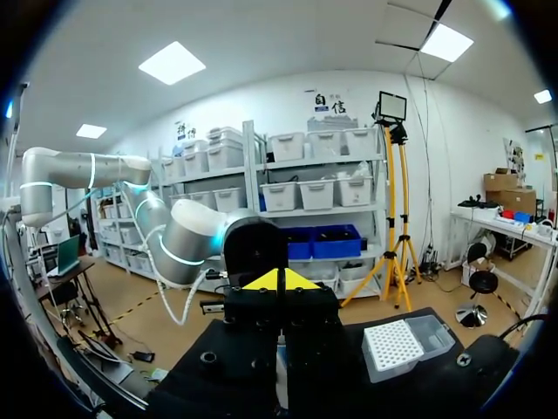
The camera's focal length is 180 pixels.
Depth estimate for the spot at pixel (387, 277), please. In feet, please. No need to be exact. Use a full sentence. The distance between the camera and the spot at pixel (387, 277) comes out to 4 feet.
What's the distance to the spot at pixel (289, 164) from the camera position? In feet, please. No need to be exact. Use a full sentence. The camera is separated from the spot at pixel (289, 164) by 5 feet.
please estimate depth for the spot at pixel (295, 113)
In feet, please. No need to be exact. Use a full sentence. The picture puts the spot at pixel (295, 113) at a depth of 7 feet.
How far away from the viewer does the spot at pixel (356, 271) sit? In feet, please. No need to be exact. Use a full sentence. The spot at pixel (356, 271) has a depth from the camera of 6 feet.
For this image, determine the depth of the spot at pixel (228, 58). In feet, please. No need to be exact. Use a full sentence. The spot at pixel (228, 58) has a depth from the camera of 5 feet.
